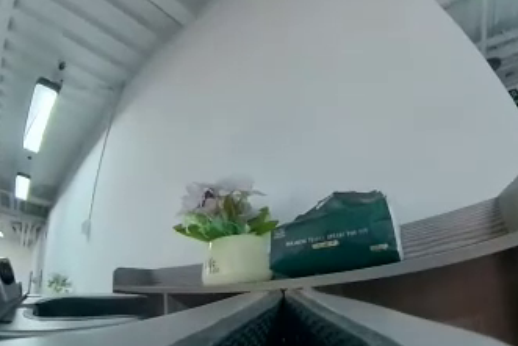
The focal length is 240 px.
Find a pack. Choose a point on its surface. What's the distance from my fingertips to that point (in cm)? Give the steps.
Where the fingertips would meet: at (273, 289), depth ≈ 10.7 cm
Pack: at (335, 234), depth ≈ 27.1 cm
Forward = object depth − fingertip depth = 27.1 − 10.7 = 16.4 cm
Right of the fingertips ≈ 6.3 cm
Down from the fingertips ≈ 1.3 cm
Straight-line distance = √(forward² + right² + down²) = √(16.4² + 6.3² + 1.3²) = 17.6 cm
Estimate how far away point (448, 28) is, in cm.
37.8
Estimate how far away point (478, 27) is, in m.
1.456
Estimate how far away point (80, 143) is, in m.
2.266
